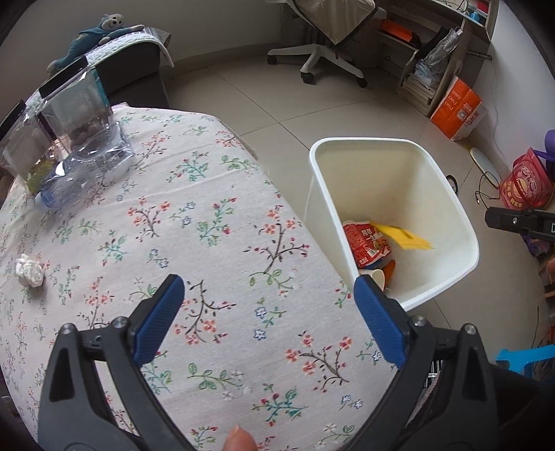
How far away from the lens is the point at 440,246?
0.260m

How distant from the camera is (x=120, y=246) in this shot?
181mm

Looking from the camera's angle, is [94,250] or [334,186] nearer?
[94,250]

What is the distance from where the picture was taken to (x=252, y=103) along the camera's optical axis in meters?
0.763

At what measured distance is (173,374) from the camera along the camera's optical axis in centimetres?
12.7

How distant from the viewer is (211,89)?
83.2 cm

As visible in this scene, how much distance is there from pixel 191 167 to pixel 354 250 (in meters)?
0.290

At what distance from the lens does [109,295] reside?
15.4 cm

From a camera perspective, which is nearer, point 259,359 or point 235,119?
point 259,359

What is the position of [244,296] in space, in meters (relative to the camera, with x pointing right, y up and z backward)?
(-0.019, -0.064, -0.164)

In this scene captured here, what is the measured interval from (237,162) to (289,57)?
119.3 centimetres

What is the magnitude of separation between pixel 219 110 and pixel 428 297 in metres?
0.833

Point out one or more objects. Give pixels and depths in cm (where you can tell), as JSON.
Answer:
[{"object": "office chair", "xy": [330, 45]}, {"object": "crushed clear bottle", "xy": [81, 170]}, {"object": "yellow packet", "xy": [403, 237]}, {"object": "orange box", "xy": [458, 109]}, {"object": "white trash bin", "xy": [454, 204]}, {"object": "floral cloth", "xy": [208, 243], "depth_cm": 18.8}]

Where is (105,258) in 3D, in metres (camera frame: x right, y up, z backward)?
(-0.169, -0.042, -0.173)

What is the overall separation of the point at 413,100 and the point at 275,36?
0.954 metres

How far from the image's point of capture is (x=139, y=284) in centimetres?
16.4

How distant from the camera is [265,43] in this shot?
3.398ft
